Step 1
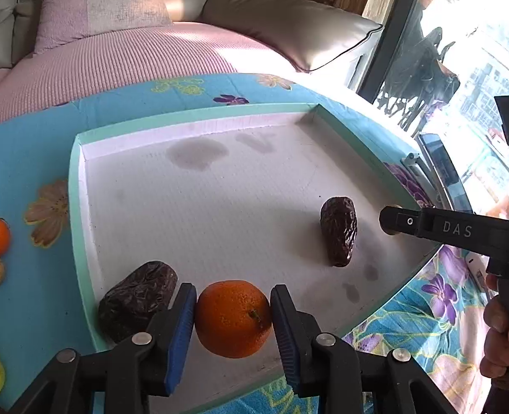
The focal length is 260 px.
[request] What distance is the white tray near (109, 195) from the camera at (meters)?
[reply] 0.187 meters.
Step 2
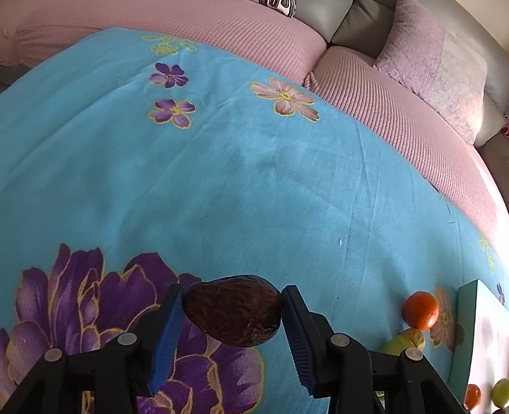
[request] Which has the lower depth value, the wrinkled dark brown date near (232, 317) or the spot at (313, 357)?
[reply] The spot at (313, 357).
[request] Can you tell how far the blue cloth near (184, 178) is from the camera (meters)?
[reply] 0.180 meters.
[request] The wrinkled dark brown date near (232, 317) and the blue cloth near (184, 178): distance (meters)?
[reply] 0.113 meters.
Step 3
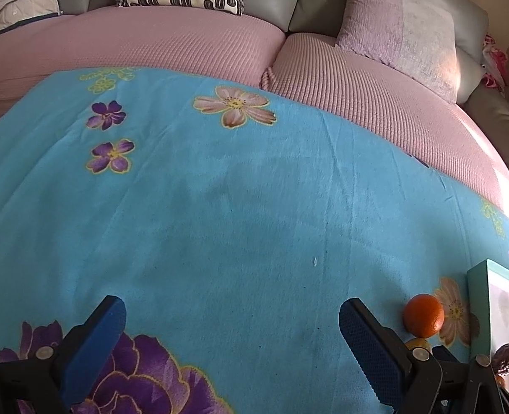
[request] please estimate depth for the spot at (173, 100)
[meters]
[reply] 0.246 meters.
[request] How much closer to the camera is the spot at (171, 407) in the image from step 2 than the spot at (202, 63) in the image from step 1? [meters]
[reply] 0.332 meters.
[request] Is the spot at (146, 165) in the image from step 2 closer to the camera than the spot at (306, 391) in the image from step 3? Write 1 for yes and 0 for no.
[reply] 0
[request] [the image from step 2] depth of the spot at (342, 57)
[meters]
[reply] 0.570 meters.
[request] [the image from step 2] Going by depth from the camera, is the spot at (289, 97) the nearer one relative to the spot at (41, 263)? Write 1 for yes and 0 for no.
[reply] 0
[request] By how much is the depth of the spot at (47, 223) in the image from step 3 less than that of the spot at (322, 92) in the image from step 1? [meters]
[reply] 0.292 meters.
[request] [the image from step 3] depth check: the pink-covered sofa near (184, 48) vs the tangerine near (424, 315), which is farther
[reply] The pink-covered sofa.
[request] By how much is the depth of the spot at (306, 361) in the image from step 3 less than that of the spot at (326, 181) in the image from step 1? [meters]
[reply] 0.125 meters.
